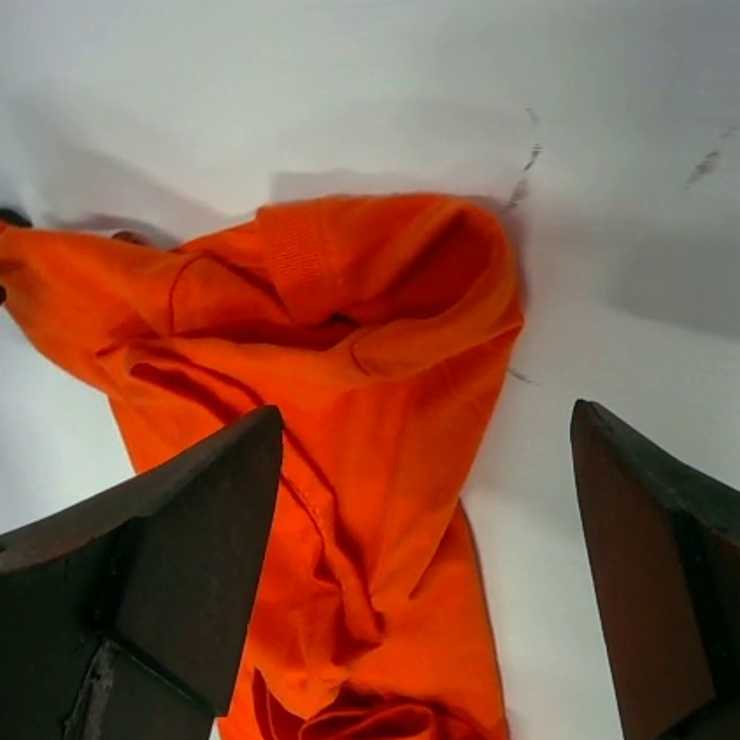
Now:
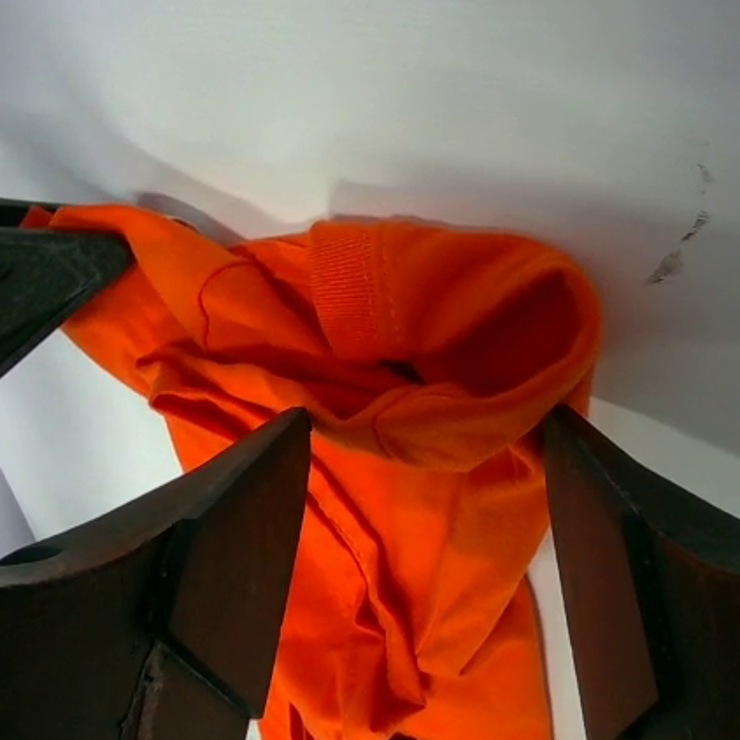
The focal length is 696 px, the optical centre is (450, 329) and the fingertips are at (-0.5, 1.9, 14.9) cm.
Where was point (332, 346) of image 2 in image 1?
[289, 309]
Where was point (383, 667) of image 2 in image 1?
[340, 613]
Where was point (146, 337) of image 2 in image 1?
[102, 335]
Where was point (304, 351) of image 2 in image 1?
[264, 318]
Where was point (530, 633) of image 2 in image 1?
[468, 558]
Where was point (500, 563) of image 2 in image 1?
[433, 482]
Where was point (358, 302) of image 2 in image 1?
[307, 267]
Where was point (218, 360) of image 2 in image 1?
[186, 337]
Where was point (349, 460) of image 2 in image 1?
[306, 419]
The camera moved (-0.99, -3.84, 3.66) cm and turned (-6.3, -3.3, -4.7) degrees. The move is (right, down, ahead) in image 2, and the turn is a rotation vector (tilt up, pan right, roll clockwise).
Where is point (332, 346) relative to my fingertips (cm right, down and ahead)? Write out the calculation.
Match in image 1: (289, 309)
Lens distortion: small
Corrected for the turn = (289, 309) rotated by (6.3, 3.3, 4.7) degrees = (335, 221)
Parallax in y = 221 - 346 = -125 px
Pixels from centre = 221 - 329 = -108 px
Depth = (focal length * move down - pixels from centre * move ahead) / parallax = (696 * (-3.84) - (-108) * 3.66) / (-125) = (-2672.64 - (-395.28)) / (-125) = -2277.36 / (-125) = 18.2 cm
Right of the camera = (x - centre x) * depth / focal length = (332 - 450) * 18.2 / 696 = -3.1 cm
Down from the camera = (y - centre y) * depth / focal length = (346 - 329) * 18.2 / 696 = 0.4 cm
From the fingertips = (right, down, depth) - fingertips = (-3.1, 0.4, 18.2) - (-0.5, 1.9, 14.9) = (-2.6, -1.5, 3.3) cm
Is that point where the fingertips would close? no
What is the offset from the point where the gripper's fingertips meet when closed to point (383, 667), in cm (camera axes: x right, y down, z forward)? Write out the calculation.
Match in image 1: (340, 613)
Lens distortion: small
Corrected for the turn = (340, 613) rotated by (6.3, 3.3, 4.7) degrees = (365, 518)
Parallax in y = 518 - 667 = -149 px
Pixels from centre = 518 - 329 = 189 px
Depth = (focal length * move down - pixels from centre * move ahead) / parallax = (696 * (-3.84) - 189 * 3.66) / (-149) = (-2672.64 - 691.74) / (-149) = -3364.38 / (-149) = 22.6 cm
Right of the camera = (x - centre x) * depth / focal length = (383 - 450) * 22.6 / 696 = -2.2 cm
Down from the camera = (y - centre y) * depth / focal length = (667 - 329) * 22.6 / 696 = 11.0 cm
From the fingertips = (right, down, depth) - fingertips = (-2.2, 11.0, 22.6) - (-0.5, 1.9, 14.9) = (-1.7, 9.1, 7.7) cm
Is that point where the fingertips would close? no
